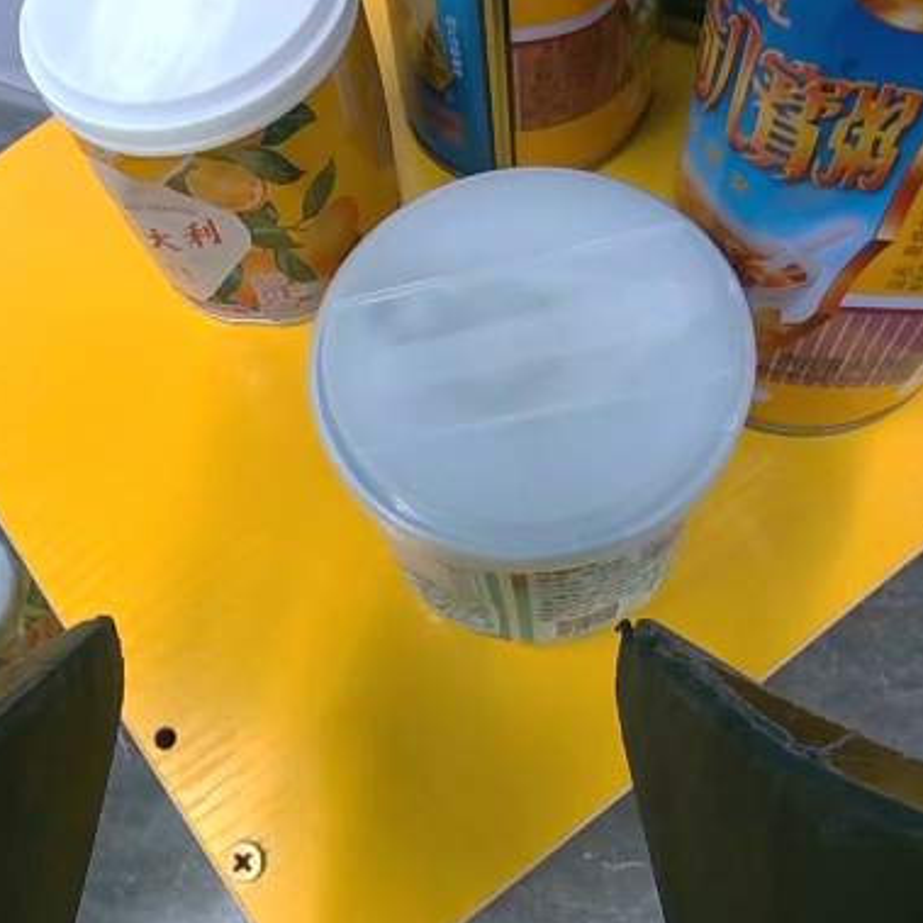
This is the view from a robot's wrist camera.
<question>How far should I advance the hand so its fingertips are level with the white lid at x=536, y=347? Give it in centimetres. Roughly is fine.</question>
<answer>~3 centimetres</answer>
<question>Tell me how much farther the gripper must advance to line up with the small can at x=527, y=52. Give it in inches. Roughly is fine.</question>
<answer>~5 inches</answer>
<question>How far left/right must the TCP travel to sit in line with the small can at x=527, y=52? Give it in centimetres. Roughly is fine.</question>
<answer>right by 3 centimetres</answer>
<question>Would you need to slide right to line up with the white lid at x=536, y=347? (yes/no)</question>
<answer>yes</answer>
